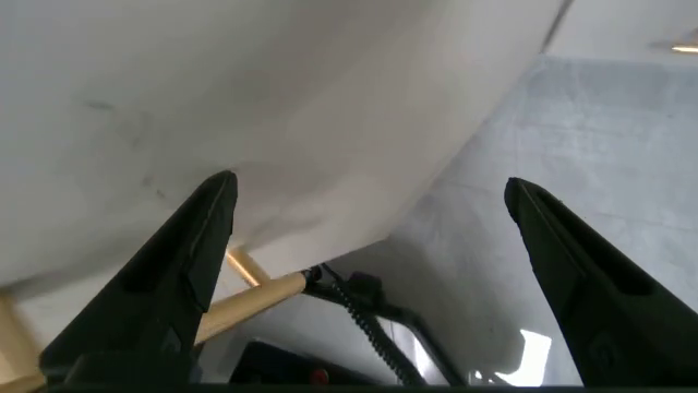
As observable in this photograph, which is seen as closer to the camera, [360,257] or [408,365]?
[408,365]

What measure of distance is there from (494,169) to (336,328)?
0.397 metres

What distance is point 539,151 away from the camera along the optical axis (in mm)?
633

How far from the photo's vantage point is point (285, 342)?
0.575 m

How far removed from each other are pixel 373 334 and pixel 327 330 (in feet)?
0.291

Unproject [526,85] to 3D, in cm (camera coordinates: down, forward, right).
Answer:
(-20.1, 64.2, 32.4)

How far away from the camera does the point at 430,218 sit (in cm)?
69.1

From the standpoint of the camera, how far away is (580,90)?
61.8 centimetres

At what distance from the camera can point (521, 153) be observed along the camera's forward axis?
2.106 ft

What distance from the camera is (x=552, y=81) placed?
63.2cm

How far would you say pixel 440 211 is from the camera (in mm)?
685

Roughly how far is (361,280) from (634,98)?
21.78 inches

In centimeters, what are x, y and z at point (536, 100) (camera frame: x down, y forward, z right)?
(-17.2, 63.9, 34.0)

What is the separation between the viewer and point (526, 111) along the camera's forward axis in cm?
64.4

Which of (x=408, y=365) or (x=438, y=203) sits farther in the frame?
(x=438, y=203)

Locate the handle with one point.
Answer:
(256, 293)

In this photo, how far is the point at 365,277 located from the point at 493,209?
0.265 meters
